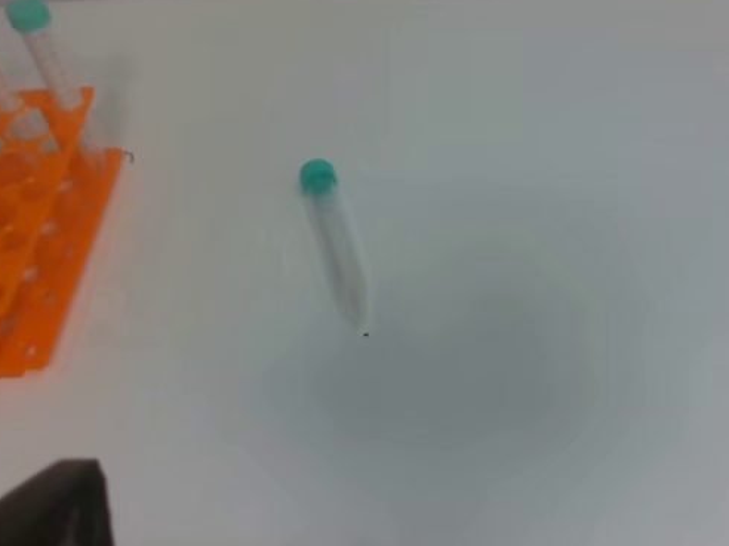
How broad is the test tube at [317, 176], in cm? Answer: Approximately 2.0 centimeters
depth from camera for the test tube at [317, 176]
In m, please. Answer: Approximately 0.520 meters
